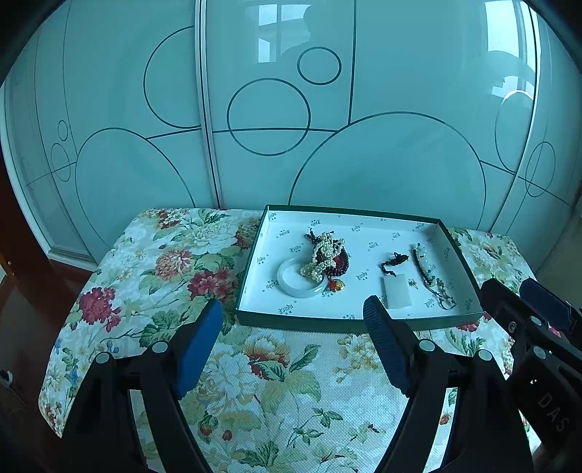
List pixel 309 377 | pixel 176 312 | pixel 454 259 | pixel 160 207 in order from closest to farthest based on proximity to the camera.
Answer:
pixel 309 377, pixel 176 312, pixel 454 259, pixel 160 207

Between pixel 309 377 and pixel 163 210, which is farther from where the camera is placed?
pixel 163 210

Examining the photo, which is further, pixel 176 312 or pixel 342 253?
pixel 342 253

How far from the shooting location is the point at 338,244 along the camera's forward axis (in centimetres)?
33.1

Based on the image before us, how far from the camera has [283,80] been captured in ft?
0.995

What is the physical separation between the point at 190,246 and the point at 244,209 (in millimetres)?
168

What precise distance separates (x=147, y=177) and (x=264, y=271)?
15.41 inches

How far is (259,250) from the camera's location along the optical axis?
33.5 centimetres

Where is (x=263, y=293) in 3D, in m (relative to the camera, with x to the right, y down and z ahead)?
(-0.040, 0.065, 0.286)

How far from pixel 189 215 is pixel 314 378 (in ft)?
1.235

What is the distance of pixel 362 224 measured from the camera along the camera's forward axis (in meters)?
0.390

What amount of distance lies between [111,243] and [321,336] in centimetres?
78.5

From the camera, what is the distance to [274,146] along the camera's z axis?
0.389m

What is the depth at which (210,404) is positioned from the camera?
17.5cm

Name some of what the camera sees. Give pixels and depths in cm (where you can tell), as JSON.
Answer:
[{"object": "pale bangle", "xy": [297, 278]}, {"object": "beaded strand", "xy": [429, 277]}, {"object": "corded white pendant", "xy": [397, 295], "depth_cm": 27.4}, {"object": "green tray", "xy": [358, 324]}]

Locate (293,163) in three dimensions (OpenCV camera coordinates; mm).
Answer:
(0, -153, 409)

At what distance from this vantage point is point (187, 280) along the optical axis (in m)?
0.297

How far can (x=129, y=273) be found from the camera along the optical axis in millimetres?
299
